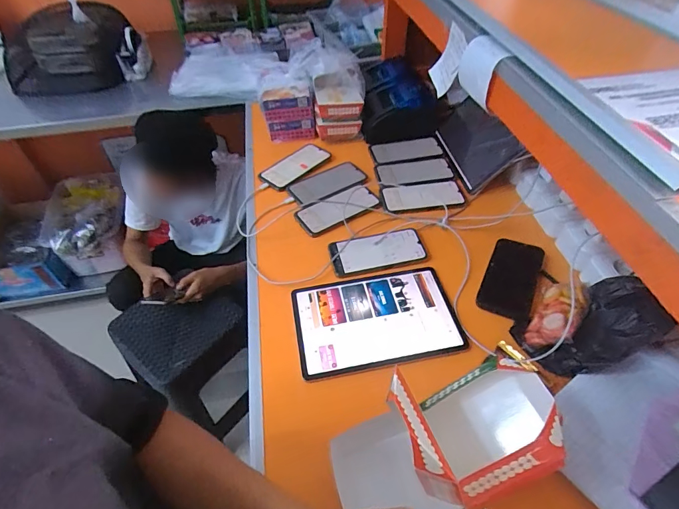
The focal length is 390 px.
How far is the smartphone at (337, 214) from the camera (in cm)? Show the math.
Edges: (301, 226), (371, 191)
Physical size across the view ≈ 15.9 cm
Size in the image = √((371 − 301)² + (226 − 191)²) = 78 px
Depth = focal length × physical size / size in the image = 390 × 15.9 / 78 = 79.5 cm
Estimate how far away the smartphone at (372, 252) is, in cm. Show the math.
Edges: (331, 261), (423, 244)
Physical size across the view ≈ 17.1 cm
Size in the image = √((423 − 331)² + (261 − 244)²) = 94 px
Depth = focal length × physical size / size in the image = 390 × 17.1 / 94 = 70.9 cm
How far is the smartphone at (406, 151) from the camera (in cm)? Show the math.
Edges: (371, 156), (440, 146)
Physical size across the view ≈ 16.7 cm
Size in the image = √((440 − 371)² + (156 − 146)²) = 70 px
Depth = focal length × physical size / size in the image = 390 × 16.7 / 70 = 93.0 cm
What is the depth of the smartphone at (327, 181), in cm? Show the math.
Edges: (292, 197), (361, 169)
Physical size across the view ≈ 16.2 cm
Size in the image = √((361 − 292)² + (197 − 169)²) = 74 px
Depth = focal length × physical size / size in the image = 390 × 16.2 / 74 = 85.4 cm
